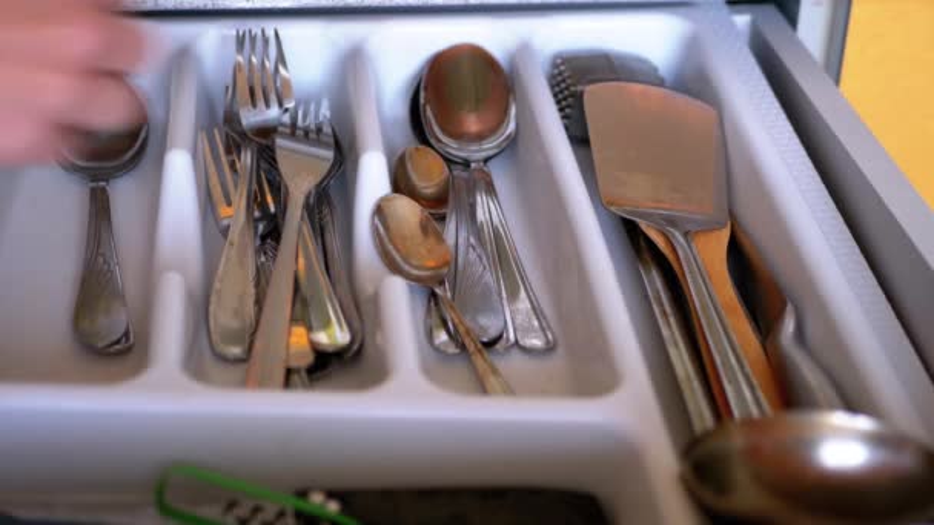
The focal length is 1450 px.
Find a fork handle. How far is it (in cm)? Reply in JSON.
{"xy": [235, 278], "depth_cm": 82.3}
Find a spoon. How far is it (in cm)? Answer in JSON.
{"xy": [475, 140], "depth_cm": 92.1}
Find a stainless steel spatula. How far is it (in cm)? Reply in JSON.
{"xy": [670, 195], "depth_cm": 86.1}
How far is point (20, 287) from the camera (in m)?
0.839
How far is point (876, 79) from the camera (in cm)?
100.7
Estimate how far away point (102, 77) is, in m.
0.826
